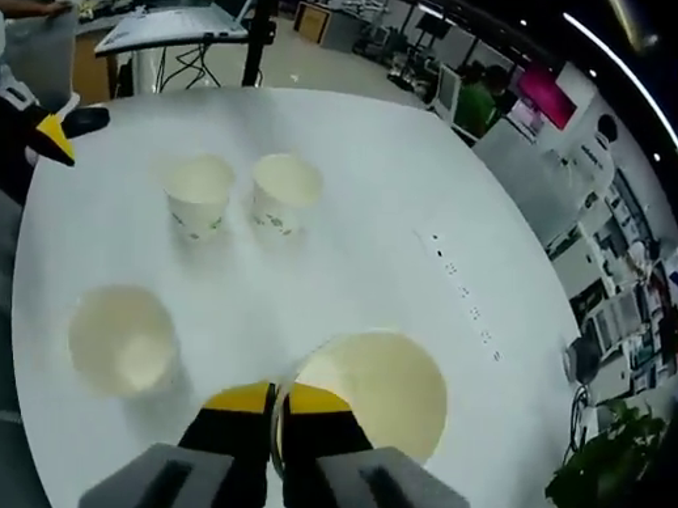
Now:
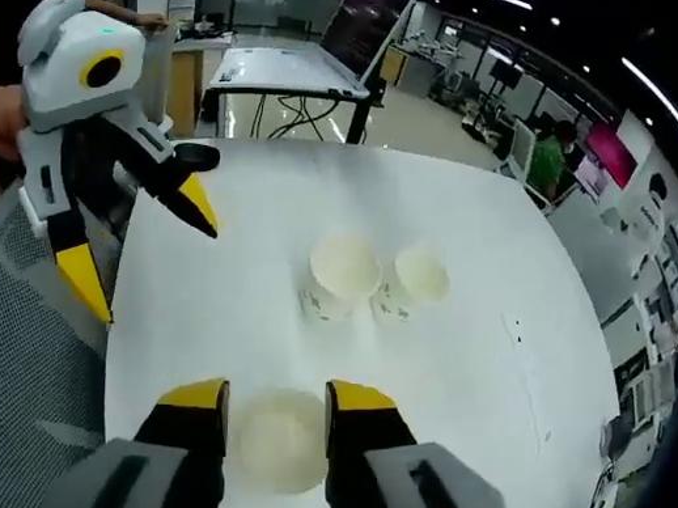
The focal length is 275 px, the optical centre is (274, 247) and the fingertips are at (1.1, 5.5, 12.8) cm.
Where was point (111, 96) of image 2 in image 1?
out of view
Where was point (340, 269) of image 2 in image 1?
[195, 181]
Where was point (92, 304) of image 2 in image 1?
out of view
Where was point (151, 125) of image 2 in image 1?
[19, 84]
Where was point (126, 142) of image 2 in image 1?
out of view
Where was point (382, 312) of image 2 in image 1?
[258, 225]
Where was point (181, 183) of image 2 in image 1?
[38, 123]
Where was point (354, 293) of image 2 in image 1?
[207, 200]
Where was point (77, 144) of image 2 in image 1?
out of view
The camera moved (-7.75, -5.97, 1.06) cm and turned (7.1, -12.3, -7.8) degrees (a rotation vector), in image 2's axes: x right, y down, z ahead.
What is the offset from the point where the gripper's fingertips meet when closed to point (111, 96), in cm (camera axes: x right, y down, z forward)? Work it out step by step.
Same point in image 1: out of view, so can't triangulate
Depth ≈ 13.8 cm
Right of the camera ≈ -10.7 cm
Down from the camera ≈ -10.0 cm
Offset = (right, down, depth) − fingertips = (-10.7, -10.0, 13.8) − (1.1, 5.5, 12.8) = (-11.8, -15.5, 1.0) cm
Between the fingers? no
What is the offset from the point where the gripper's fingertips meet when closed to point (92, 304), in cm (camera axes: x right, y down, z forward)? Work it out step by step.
Same point in image 1: out of view, so can't triangulate
Depth ≈ 13.3 cm
Right of the camera ≈ -10.7 cm
Down from the camera ≈ 3.3 cm
Offset = (right, down, depth) − fingertips = (-10.7, 3.3, 13.3) − (1.1, 5.5, 12.8) = (-11.8, -2.2, 0.5) cm
Between the fingers? no
